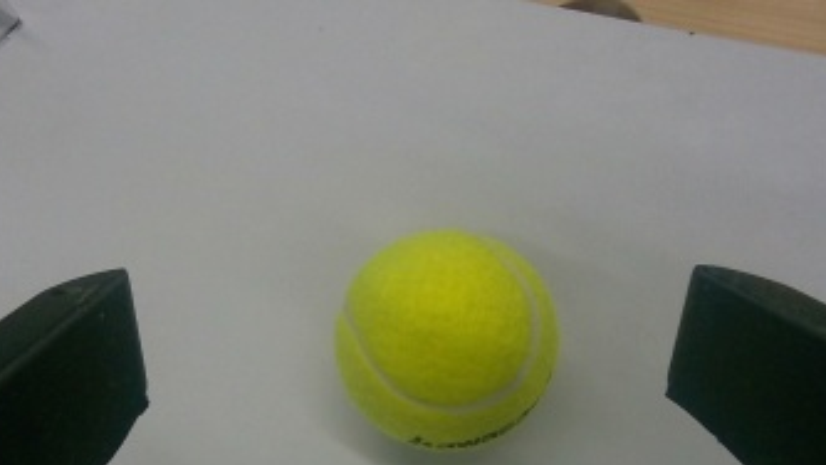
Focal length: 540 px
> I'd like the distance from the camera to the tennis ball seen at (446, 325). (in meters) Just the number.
0.134
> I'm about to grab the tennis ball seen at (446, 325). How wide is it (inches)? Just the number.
2.4
